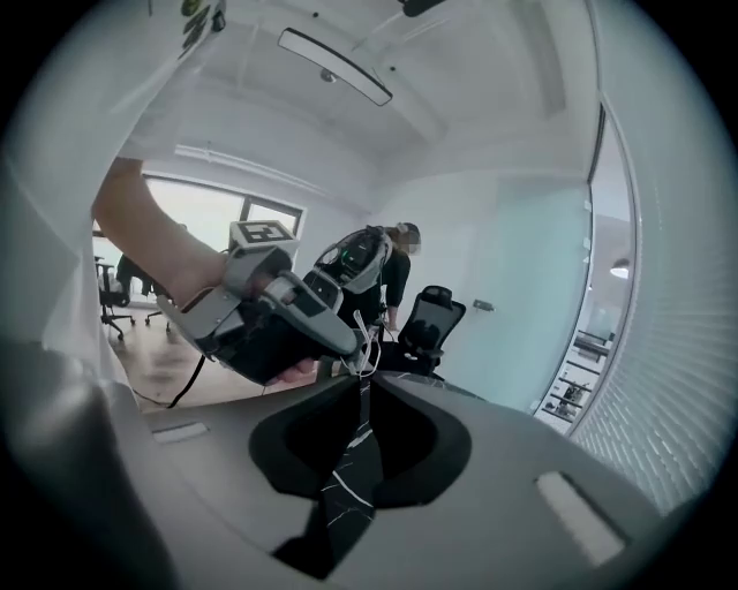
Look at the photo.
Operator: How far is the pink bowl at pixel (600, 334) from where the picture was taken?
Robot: Not visible.
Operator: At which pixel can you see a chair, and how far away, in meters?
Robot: (432, 322), 1.55 m
